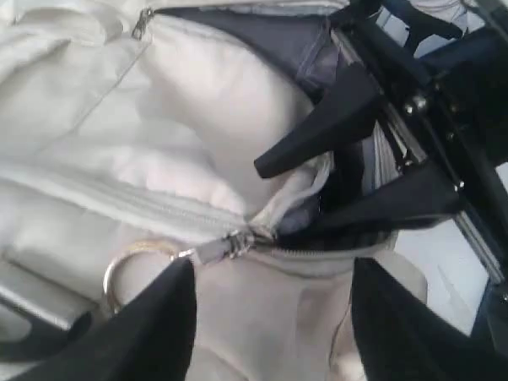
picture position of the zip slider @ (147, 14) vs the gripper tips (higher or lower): higher
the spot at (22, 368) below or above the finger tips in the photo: below
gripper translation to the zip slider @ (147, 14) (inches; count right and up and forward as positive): [-4.7, 3.0, 13.1]
